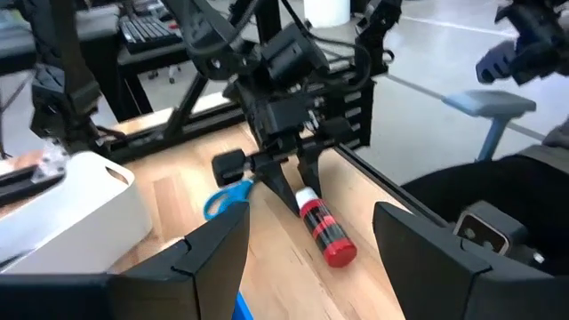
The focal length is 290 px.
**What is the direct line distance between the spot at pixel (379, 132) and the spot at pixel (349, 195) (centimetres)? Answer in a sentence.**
The straight-line distance between the spot at pixel (379, 132) and the spot at pixel (349, 195) is 168.2 centimetres.

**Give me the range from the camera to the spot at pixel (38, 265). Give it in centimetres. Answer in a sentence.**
The spot at pixel (38, 265) is at a depth of 26.2 centimetres.

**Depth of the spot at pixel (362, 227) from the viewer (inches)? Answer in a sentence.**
Looking through the camera, the spot at pixel (362, 227) is about 13.2 inches away.

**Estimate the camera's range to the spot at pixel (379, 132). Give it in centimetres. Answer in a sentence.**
The spot at pixel (379, 132) sits 195.3 centimetres from the camera.

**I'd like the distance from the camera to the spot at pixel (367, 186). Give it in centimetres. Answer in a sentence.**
The camera sees the spot at pixel (367, 186) at a depth of 39.0 centimetres.

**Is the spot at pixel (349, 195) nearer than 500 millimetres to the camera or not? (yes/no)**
yes

